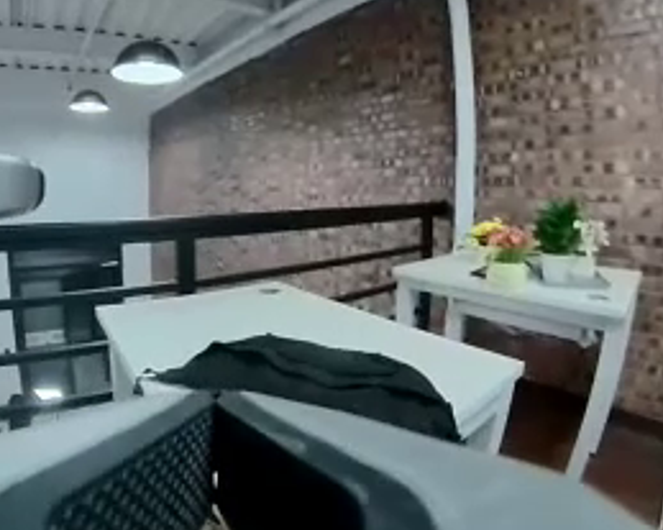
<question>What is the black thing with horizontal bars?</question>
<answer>It is a railing.</answer>
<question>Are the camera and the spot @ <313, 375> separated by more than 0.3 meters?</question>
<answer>Yes</answer>
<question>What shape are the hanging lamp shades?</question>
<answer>The hanging lamp shades are dome-shaped.</answer>
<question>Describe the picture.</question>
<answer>A crumpled piece of black fabric lies on a white table beside a black railing, with potted plants and flowers on another white table near a brick wall and lamps hanging from the ceiling.</answer>
